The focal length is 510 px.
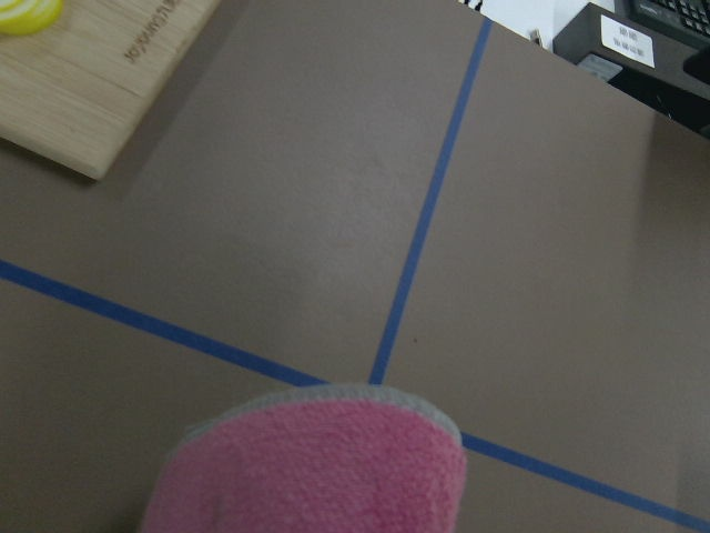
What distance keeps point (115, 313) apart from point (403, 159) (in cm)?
24.9

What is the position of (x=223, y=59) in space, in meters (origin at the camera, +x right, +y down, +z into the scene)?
(-0.104, -0.161, 0.402)

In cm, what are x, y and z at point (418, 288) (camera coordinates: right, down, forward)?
(4.9, 1.8, 39.9)

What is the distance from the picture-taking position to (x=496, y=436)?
1.260 feet

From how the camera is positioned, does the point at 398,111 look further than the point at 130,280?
Yes

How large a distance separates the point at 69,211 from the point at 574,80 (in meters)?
0.478

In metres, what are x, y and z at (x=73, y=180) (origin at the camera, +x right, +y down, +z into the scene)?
(-0.188, -0.056, 0.341)

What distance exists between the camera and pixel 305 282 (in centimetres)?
37.2

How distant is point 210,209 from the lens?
36.4 centimetres

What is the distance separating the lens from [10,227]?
12.63 inches

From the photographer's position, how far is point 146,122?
367 mm

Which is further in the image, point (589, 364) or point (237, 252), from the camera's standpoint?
point (589, 364)

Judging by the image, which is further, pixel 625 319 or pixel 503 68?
pixel 503 68

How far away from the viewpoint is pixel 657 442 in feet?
1.409

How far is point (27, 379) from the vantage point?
0.301 m

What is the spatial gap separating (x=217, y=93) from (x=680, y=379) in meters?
0.464

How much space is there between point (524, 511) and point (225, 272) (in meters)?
0.276

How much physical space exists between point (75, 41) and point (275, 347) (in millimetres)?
252

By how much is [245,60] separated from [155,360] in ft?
0.793

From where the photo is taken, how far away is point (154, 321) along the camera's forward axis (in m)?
0.332

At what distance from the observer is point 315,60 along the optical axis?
1.413 feet

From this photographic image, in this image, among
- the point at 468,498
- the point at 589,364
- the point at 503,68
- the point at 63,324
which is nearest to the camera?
the point at 63,324

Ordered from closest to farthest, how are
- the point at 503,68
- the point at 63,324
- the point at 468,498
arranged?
1. the point at 63,324
2. the point at 468,498
3. the point at 503,68
